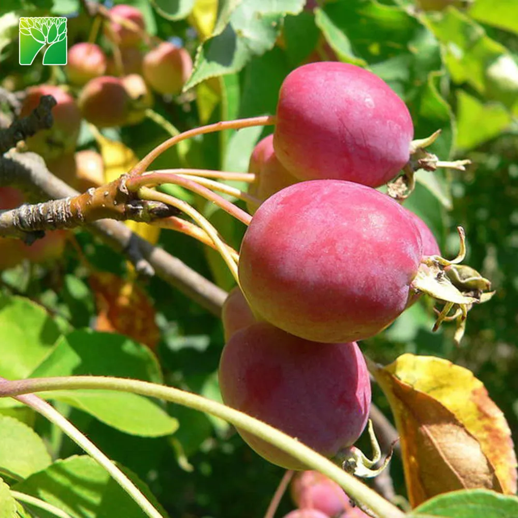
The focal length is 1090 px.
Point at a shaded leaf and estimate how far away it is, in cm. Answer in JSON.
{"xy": [444, 431], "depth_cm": 16.9}
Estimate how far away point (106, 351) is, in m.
0.207
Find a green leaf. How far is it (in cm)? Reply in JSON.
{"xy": [109, 364], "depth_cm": 20.6}
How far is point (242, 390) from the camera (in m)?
0.146
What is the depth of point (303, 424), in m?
0.144
